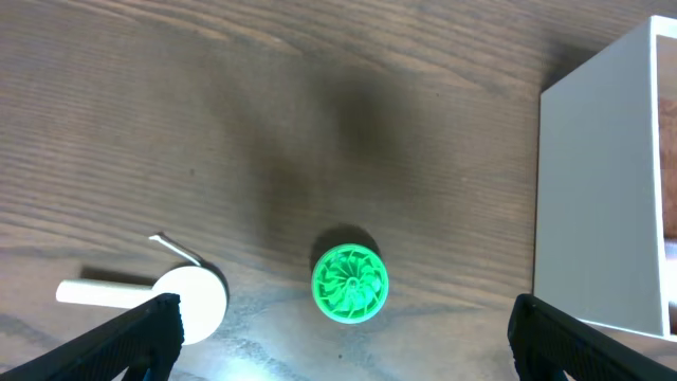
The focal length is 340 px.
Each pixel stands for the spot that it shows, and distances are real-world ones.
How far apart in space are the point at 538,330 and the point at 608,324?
15.9cm

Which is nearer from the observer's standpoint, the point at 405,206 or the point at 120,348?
the point at 120,348

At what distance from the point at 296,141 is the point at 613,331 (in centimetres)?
28.8

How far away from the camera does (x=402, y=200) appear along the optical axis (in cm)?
26.9

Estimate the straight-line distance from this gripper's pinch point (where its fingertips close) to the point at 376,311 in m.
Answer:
0.141

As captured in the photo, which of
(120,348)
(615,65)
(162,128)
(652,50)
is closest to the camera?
(120,348)

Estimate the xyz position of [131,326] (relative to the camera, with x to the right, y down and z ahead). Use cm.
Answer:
(-4.8, 3.1, 7.7)

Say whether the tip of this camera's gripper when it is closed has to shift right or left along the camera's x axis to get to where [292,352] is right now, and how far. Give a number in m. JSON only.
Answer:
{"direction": "left", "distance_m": 0.033}

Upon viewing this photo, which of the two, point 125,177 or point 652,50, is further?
point 125,177

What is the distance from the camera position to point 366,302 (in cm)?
22.7

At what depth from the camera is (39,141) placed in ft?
0.812

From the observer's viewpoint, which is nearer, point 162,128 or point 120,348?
point 120,348

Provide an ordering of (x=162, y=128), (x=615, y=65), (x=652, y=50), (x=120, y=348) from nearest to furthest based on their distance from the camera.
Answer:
1. (x=120, y=348)
2. (x=652, y=50)
3. (x=615, y=65)
4. (x=162, y=128)

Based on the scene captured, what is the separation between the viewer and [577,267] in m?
0.219

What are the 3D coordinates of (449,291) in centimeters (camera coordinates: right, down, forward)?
(8.2, 7.6, 25.9)

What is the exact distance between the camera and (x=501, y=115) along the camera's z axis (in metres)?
0.295

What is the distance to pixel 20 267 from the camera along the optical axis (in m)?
0.230

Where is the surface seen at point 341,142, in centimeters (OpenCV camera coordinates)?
(0.0, -3.9, 27.3)

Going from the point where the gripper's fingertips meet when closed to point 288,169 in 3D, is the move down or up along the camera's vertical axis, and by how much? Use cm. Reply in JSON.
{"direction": "up", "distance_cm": 5.0}

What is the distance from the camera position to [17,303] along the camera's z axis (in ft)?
0.739

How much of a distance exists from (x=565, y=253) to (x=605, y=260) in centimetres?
3.4

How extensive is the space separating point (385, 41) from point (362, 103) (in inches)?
2.45

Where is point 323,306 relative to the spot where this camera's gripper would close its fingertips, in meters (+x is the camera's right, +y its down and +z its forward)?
(-0.011, 0.041, 0.129)

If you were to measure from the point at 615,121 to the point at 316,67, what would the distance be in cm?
21.3

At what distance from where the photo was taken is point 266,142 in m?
0.266

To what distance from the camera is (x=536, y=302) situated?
84 mm

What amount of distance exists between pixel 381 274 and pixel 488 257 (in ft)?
0.314
